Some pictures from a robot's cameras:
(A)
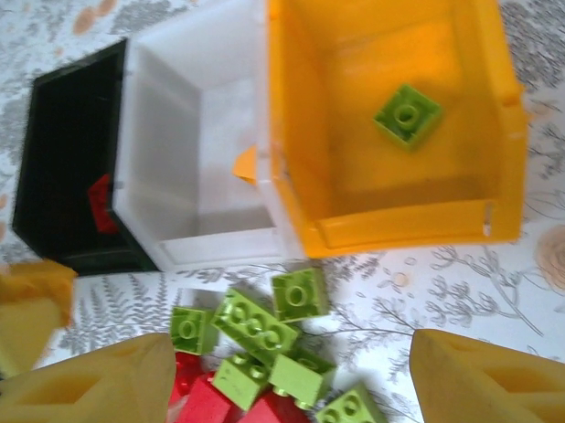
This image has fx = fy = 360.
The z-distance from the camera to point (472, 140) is 22.6 cm.
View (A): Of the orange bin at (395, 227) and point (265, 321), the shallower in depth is the orange bin at (395, 227).
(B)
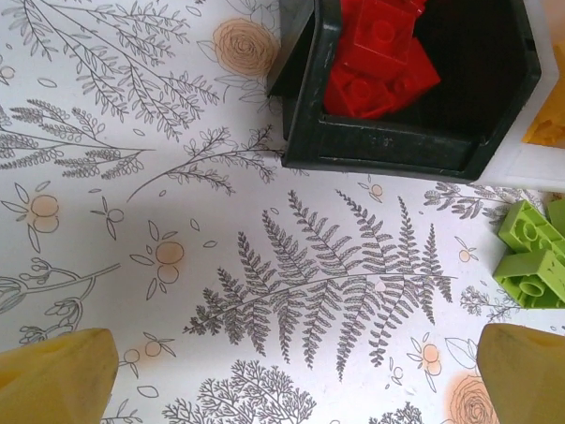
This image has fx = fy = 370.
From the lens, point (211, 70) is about 20.6 cm away.
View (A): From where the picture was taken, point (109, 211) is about 24.9 cm away.
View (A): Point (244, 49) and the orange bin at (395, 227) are 18.4 cm apart.
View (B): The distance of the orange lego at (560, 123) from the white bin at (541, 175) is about 5.2 cm.
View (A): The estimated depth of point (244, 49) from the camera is 28.1 cm.
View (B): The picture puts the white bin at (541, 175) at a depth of 22.2 cm.
